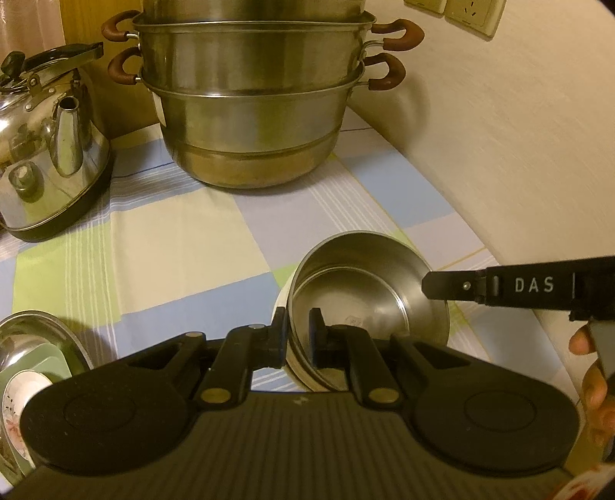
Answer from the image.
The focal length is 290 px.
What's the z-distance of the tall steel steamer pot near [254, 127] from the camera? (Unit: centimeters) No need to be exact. 28 cm.
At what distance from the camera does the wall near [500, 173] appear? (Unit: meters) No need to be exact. 0.32 m.
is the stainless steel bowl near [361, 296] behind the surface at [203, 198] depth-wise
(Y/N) N.
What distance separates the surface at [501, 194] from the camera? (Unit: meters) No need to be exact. 0.32 m.
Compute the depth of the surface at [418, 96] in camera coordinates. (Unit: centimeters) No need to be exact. 39 cm.
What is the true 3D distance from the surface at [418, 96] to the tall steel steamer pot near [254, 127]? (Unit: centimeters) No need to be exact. 29 cm.
